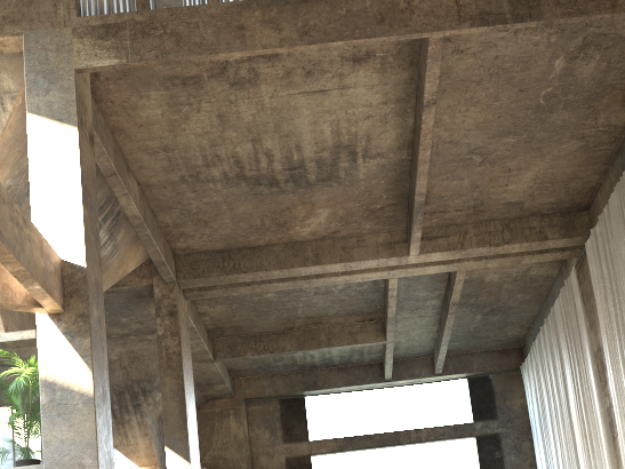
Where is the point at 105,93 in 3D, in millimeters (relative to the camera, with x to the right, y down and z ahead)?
(-2824, -1876, 14660)

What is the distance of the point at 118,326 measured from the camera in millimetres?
21787

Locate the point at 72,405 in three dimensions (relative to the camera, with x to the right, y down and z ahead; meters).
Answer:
(-2.71, 1.92, 11.38)

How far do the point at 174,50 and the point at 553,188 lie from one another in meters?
8.47

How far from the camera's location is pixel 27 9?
528 inches

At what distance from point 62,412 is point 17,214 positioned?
7.49 feet

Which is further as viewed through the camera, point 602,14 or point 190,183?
point 190,183

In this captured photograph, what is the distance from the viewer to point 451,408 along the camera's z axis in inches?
2211

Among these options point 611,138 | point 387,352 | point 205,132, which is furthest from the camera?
point 387,352

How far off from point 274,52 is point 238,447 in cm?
1666

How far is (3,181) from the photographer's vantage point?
14.4 metres

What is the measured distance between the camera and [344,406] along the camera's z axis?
2257 inches

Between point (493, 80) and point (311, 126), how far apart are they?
2.82 metres

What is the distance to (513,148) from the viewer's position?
1721 centimetres

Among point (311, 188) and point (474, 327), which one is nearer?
point (311, 188)

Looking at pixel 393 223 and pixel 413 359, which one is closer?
pixel 393 223

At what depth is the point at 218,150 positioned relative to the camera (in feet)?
53.8

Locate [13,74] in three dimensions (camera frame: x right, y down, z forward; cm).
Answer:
(-379, -196, 1370)

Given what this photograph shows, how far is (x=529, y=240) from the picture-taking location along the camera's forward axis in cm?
1968

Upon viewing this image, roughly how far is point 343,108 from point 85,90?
395cm

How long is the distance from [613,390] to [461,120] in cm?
602

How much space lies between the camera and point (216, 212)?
60.4ft

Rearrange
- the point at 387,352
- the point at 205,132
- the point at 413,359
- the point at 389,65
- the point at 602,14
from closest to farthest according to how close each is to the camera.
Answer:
the point at 602,14 < the point at 389,65 < the point at 205,132 < the point at 387,352 < the point at 413,359
